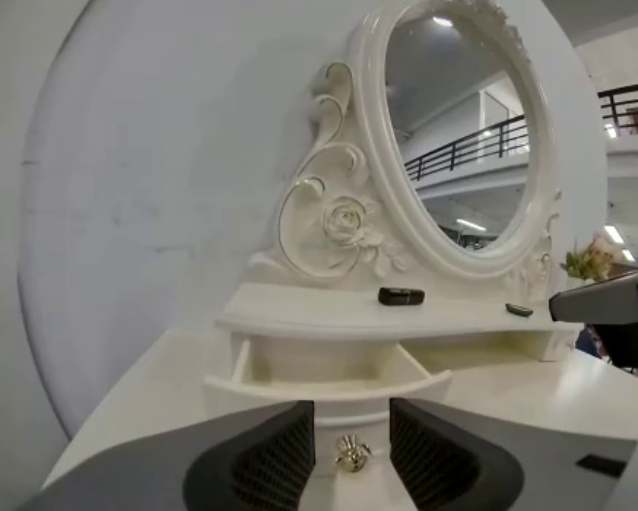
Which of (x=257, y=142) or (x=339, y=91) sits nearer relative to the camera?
(x=339, y=91)

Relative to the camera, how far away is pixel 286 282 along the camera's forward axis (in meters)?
0.295

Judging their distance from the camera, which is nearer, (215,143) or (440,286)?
(215,143)

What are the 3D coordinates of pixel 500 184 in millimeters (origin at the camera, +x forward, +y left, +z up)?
(2833, -2848, 1256)

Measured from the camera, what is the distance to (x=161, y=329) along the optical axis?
302 mm

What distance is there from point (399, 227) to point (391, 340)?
6.90 inches

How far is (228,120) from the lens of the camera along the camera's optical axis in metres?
0.298

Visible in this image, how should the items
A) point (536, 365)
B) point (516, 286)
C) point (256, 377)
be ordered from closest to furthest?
point (256, 377) < point (536, 365) < point (516, 286)

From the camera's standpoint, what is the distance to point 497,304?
36.4 centimetres

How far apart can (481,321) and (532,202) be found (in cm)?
39.4

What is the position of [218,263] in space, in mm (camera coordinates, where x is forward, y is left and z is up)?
(312, 146, -9)

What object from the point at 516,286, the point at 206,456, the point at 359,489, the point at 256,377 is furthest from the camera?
the point at 516,286

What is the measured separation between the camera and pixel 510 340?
36.6 centimetres

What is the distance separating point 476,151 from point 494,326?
4789 millimetres

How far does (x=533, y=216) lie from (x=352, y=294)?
47.6 cm

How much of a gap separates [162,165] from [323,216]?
0.248m

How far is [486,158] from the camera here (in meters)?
3.131

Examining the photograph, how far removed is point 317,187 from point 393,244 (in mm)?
137

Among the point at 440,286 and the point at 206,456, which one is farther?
the point at 440,286

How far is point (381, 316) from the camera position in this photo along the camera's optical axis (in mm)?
216

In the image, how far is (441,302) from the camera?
0.313 metres

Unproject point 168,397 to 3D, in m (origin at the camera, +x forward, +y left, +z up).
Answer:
(0.174, 0.156, -0.135)

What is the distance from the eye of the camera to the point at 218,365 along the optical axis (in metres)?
0.244
